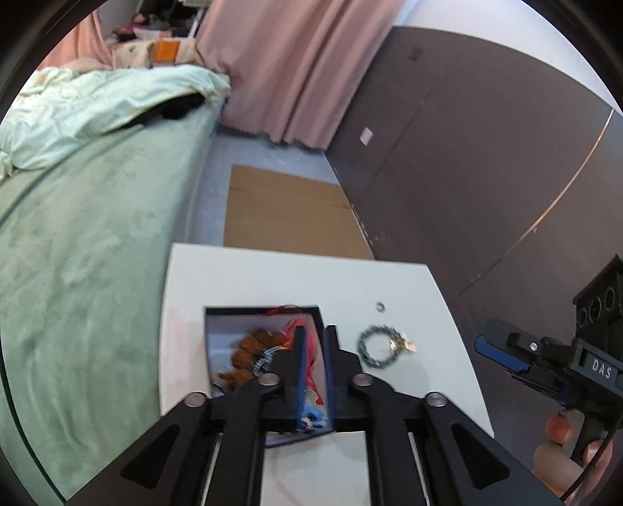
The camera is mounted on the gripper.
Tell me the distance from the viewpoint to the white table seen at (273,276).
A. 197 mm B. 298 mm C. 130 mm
B
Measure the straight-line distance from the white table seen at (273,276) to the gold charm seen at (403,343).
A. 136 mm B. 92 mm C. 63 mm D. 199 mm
D
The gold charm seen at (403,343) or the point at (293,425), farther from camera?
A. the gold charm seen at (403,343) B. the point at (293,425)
A
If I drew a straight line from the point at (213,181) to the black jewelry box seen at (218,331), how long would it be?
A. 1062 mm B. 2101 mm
A
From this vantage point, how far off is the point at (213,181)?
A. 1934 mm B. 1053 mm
B
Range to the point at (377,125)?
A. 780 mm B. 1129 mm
B
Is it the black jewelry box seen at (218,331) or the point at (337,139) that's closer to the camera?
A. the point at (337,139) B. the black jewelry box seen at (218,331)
B
